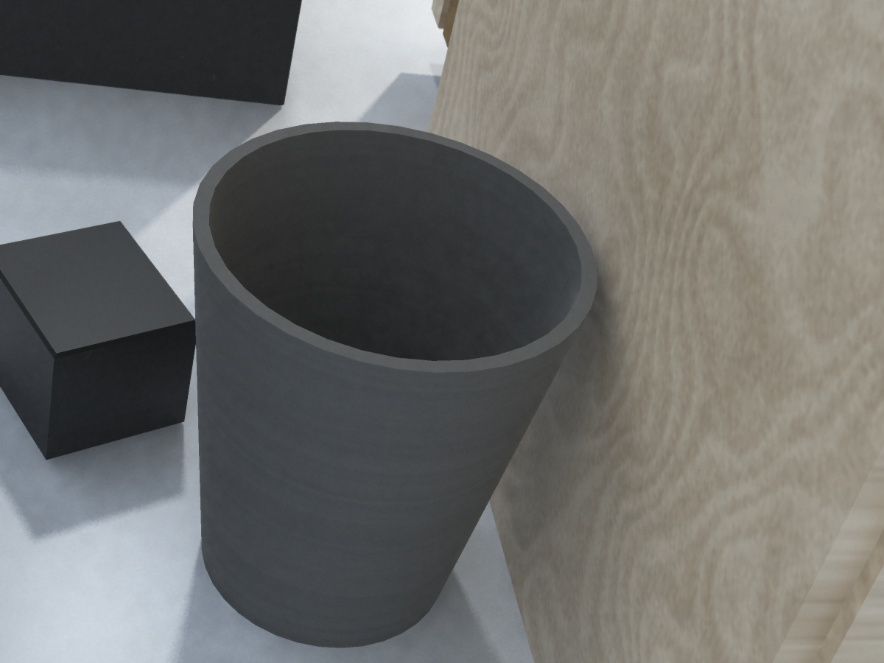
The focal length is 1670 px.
- Roughly how far is the cup at (347, 432) from the block at (91, 339) in the actual scene? Use centimetres. Reply in plain English.
- ~8.6cm
- Could you tell me how far apart pixel (851, 481) and pixel (116, 385) really are? Use centimetres. Reply in plain English.
- About 18.8cm.
- Report the depth difference of pixel (168, 73) with respect to the cup at (347, 432). Use centimetres. Reply in plain English.
- Something like 19.5cm.
- For this image, determine the depth of pixel (625, 275). Use centimetres. Reply in plain English.
- 31.3cm or so.
- Distance of the block at (91, 339) from the lens? Use centimetres. Reply in plain English.
- About 35.7cm from the camera.
